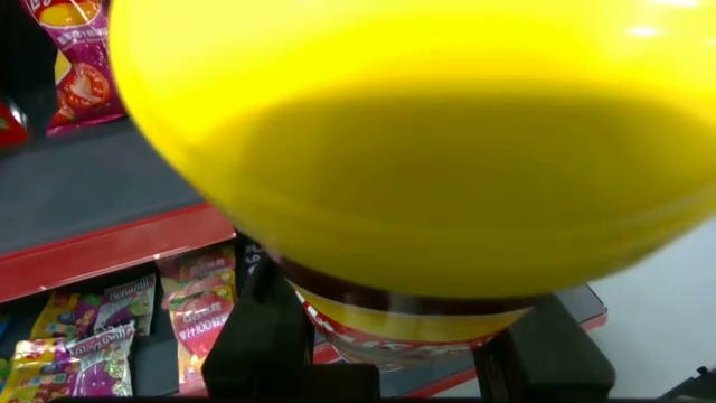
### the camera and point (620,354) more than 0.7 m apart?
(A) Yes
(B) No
(A)

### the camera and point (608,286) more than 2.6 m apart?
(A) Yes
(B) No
(B)

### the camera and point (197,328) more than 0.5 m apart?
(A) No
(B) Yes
(B)

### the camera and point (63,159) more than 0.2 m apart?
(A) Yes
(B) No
(A)

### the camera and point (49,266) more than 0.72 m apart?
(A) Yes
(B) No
(B)

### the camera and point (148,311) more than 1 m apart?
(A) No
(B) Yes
(A)

